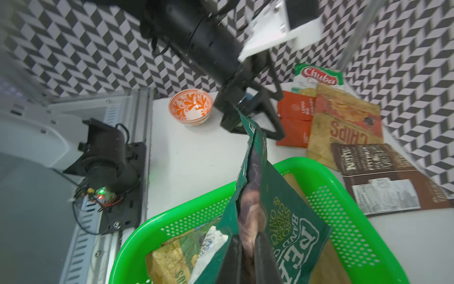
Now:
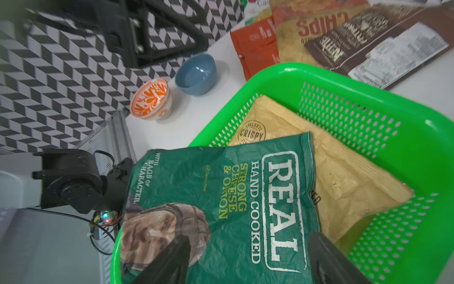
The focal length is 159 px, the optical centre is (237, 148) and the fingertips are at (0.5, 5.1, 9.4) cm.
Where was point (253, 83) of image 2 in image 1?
[289, 162]
